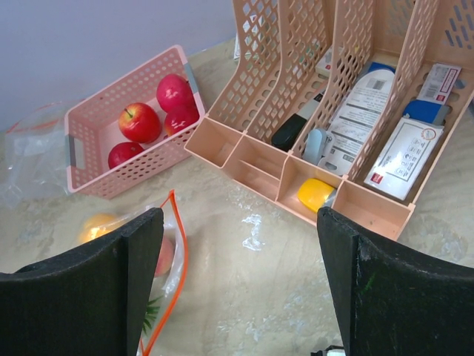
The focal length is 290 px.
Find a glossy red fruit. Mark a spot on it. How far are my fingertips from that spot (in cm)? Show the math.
Where the fingertips would meet: at (239, 212), depth ≈ 15.0 cm
Glossy red fruit: at (173, 90), depth ≈ 54.3 cm
Ahead = object depth - fingertip depth = 54.3 - 15.0 = 39.3 cm
Right of the fingertips ≈ -12.7 cm
Down from the fingertips ≈ -18.6 cm
Total distance = √(ahead² + right² + down²) = √(39.3² + (-12.7)² + (-18.6)²) = 45.3 cm
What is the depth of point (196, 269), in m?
0.481
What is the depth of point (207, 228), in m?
0.500
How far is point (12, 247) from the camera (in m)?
0.656
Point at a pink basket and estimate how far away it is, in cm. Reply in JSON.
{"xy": [92, 133], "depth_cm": 66.0}
